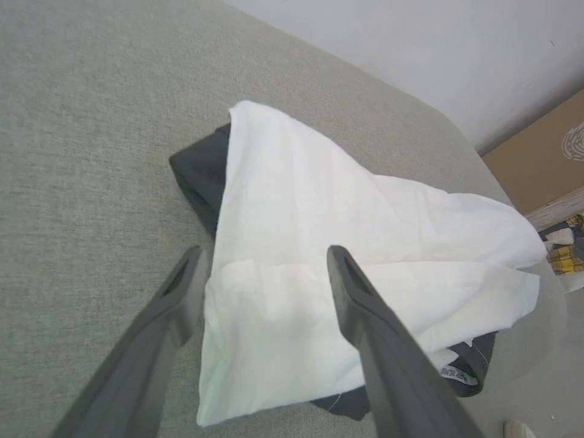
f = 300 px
Prompt: Depth of the surface at (x=356, y=174) from the viewer (centimetres)?
Response: 20.4 cm.

Prompt: What's the camera depth reading for the surface at (x=458, y=275) (centimetres)?
Response: 21.7 cm.

Prompt: Please determine how far apart the surface at (x=387, y=218) and the surface at (x=301, y=379) are. I need it in centimetres.
Response: 12.3 cm.

